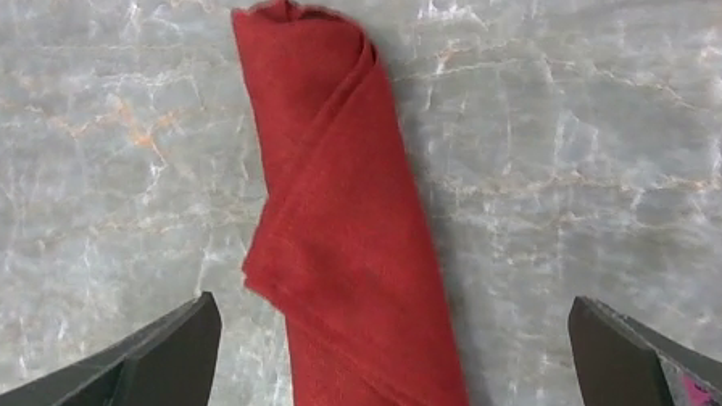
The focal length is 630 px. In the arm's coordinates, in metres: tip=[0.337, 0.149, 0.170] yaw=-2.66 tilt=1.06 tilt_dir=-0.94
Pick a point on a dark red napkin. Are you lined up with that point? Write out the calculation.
Dark red napkin: pixel (342, 256)
Going straight down, the gripper lands at: (483, 327)
Gap right in the image ≈ -0.056 m
Gap up in the image ≈ 0.031 m
Image right, in the arm's axes = (cos(yaw), sin(yaw)) = (cos(-2.66), sin(-2.66)) = (-0.886, -0.463)
Image up, in the arm's axes = (-sin(yaw), cos(yaw)) = (0.463, -0.886)
Move = gap right × image right + gap up × image up = -0.056 × (-0.886, -0.463) + 0.031 × (0.463, -0.886) = (0.064, -0.002) m
Target = tip + move = (0.337, 0.149) + (0.064, -0.002) = (0.401, 0.147) m
Length of the move = √(0.064² + (-0.002)²) = 0.064 m
Lined up (within 0.02 m)? 0.064 ≥ 0.02, so no
